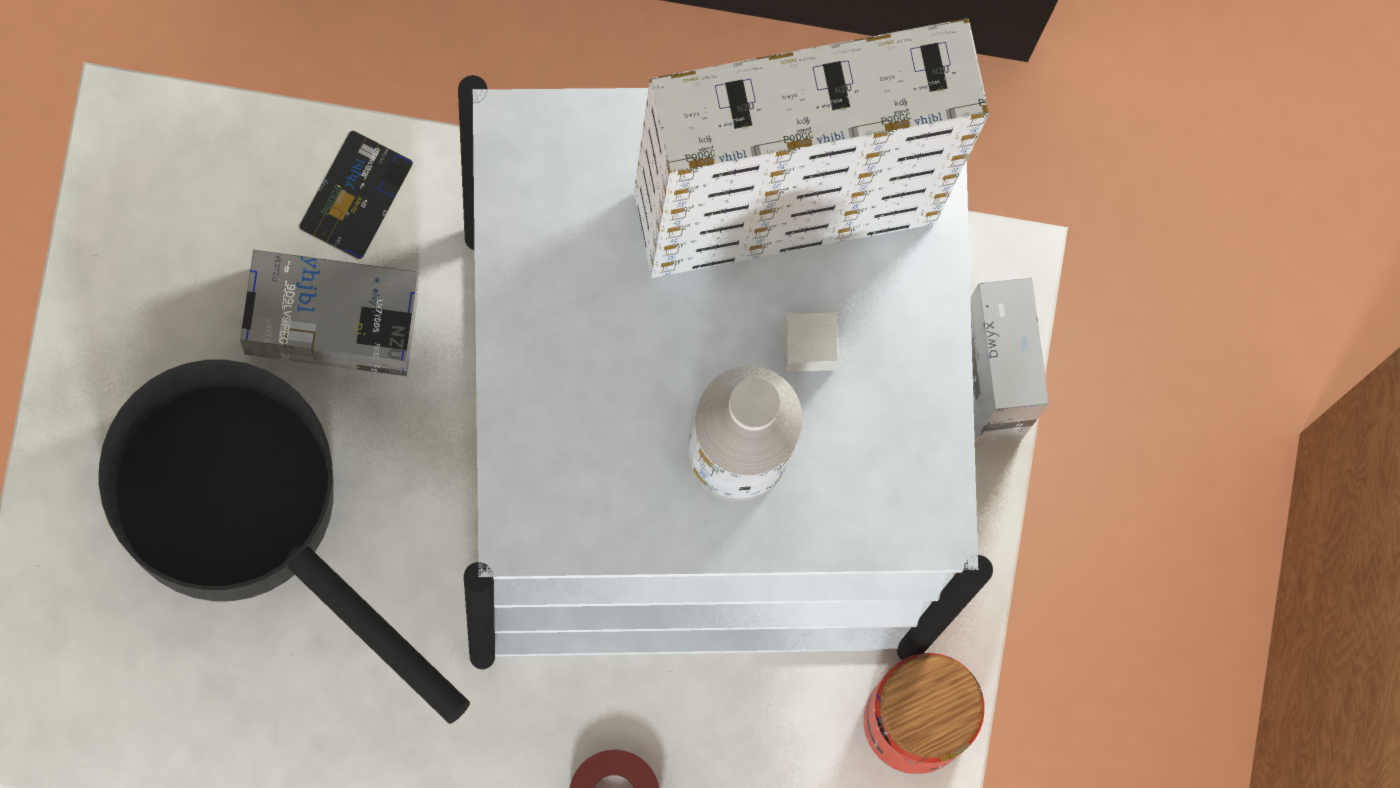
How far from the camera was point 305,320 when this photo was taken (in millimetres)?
3383

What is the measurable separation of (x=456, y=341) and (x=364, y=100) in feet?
2.83

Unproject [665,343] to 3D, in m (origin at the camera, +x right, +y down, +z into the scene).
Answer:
(-0.022, -0.032, 2.946)

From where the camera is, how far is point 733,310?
9.683ft

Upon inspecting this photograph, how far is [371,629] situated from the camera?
3306 mm

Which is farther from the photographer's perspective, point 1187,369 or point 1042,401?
point 1187,369

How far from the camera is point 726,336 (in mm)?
2948

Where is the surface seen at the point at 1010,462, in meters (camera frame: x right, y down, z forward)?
(0.234, 0.052, 3.455)

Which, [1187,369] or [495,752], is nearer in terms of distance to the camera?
[495,752]

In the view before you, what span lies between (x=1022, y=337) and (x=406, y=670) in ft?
1.65

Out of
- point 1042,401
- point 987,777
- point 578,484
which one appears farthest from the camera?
point 987,777

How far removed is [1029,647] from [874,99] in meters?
1.64

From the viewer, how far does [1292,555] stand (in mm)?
4179

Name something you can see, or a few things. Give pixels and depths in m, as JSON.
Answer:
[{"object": "pot", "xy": [239, 500], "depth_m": 3.422}, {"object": "jar", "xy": [923, 713], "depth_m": 3.289}]

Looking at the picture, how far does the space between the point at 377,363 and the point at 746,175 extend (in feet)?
2.56

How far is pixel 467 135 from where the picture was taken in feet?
10.05

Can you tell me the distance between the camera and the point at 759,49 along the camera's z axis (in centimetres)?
429.5

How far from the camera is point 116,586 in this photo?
3.41 m
